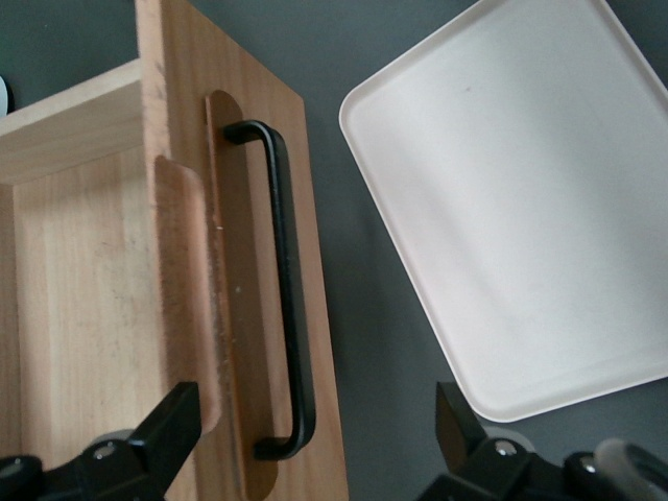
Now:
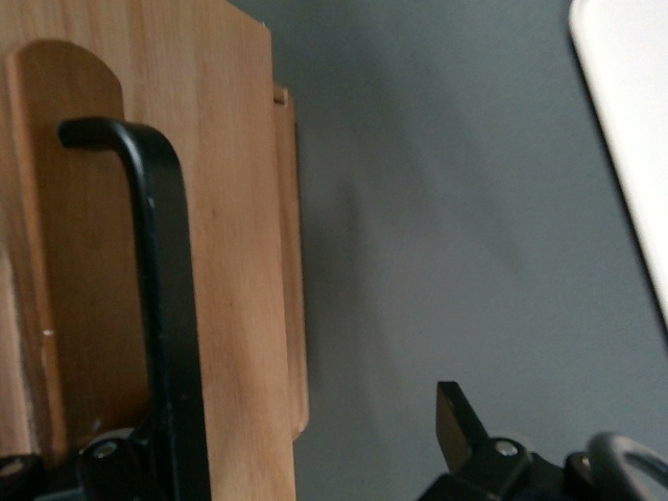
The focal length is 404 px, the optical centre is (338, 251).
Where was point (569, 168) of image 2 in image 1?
[348, 216]
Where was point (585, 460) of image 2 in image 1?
on the gripper
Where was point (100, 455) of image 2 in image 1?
on the gripper
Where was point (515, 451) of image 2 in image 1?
on the gripper
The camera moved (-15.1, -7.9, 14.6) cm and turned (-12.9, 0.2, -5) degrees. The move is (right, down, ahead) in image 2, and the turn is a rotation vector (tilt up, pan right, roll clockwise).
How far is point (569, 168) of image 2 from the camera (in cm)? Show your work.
Match in image 1: (348, 216)
Lens distortion: small
Corrected for the turn = (348, 216) rotated by (12.9, -0.2, 5) degrees = (354, 122)
Disparity in x = 354 − 569 = -215 px
Pixels from centre = 354 − 338 = 16 px
Depth = (focal length × move right − pixels from centre × move ahead) ÷ disparity = (404 × (-15.1) − 16 × 14.6) ÷ (-215) = (-6100.4 − 233.6) ÷ (-215) = -6334 ÷ (-215) = 29.5 cm
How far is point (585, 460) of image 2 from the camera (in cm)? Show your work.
Match in image 1: it moves with the camera, so can't triangulate
Depth by eye ≈ 9.0 cm
